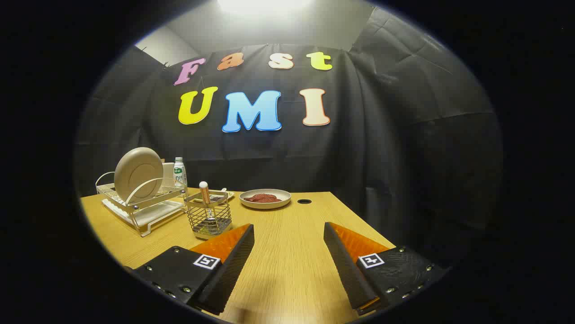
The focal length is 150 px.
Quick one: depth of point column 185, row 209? Approximately 36.3 centimetres.
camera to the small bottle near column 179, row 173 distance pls Approximately 50.2 centimetres.
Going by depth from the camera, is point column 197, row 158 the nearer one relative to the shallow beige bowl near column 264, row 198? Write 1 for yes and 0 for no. 0
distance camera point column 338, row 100 Approximately 79.7 centimetres.
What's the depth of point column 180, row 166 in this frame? Approximately 50.5 centimetres.
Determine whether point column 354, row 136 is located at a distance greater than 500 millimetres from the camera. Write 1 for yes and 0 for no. 1
